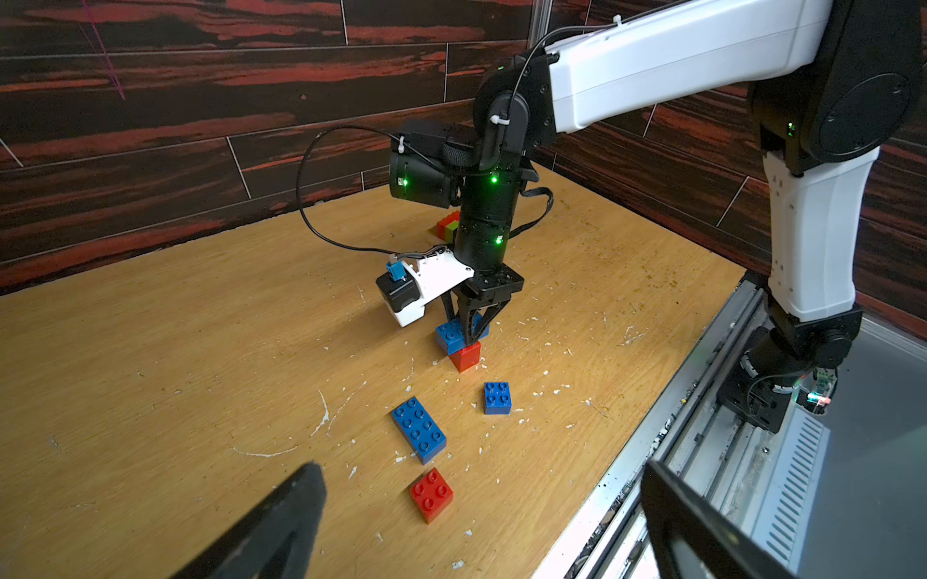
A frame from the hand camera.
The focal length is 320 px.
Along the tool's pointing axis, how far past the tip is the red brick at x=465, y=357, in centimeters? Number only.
28.2
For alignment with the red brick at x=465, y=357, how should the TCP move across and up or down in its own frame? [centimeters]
left 1.2, then down 17.7
